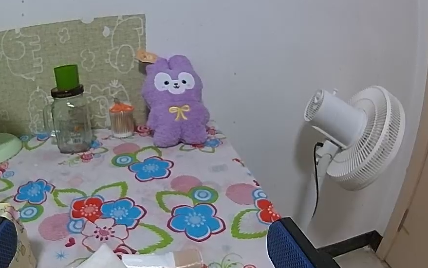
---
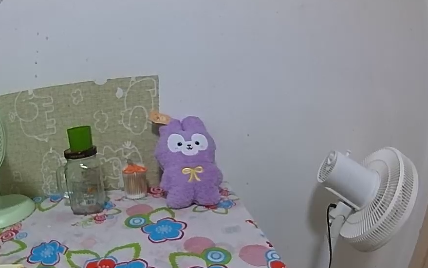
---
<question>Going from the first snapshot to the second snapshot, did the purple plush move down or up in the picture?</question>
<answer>down</answer>
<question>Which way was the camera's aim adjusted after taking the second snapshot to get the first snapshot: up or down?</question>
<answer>down</answer>
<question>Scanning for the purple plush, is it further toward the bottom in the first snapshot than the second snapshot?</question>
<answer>no</answer>
